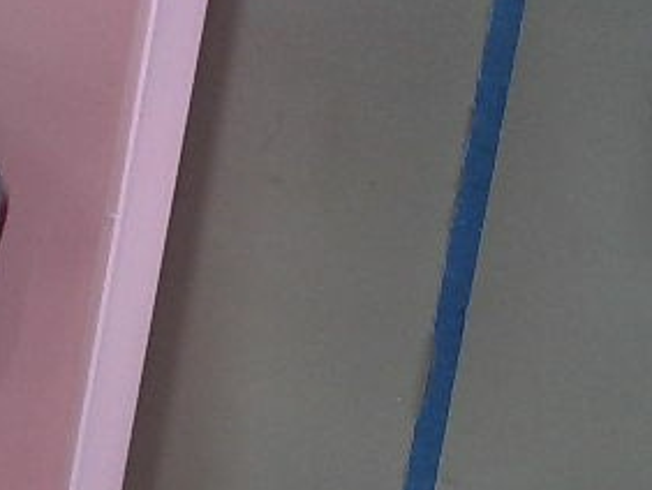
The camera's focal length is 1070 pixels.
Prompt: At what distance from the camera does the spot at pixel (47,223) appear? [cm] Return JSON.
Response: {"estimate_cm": 34.5}

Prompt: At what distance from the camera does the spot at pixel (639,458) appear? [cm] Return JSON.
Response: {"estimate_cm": 34.0}

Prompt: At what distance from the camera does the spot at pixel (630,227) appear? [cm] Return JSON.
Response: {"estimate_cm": 33.5}

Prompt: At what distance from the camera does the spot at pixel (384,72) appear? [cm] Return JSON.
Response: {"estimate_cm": 33.6}

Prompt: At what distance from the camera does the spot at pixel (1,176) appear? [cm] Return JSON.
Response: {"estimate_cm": 34.1}

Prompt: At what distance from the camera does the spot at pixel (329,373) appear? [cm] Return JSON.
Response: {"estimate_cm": 34.4}

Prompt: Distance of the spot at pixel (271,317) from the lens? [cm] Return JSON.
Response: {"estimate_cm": 34.4}

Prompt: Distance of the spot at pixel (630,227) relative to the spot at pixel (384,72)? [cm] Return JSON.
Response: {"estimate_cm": 9.2}

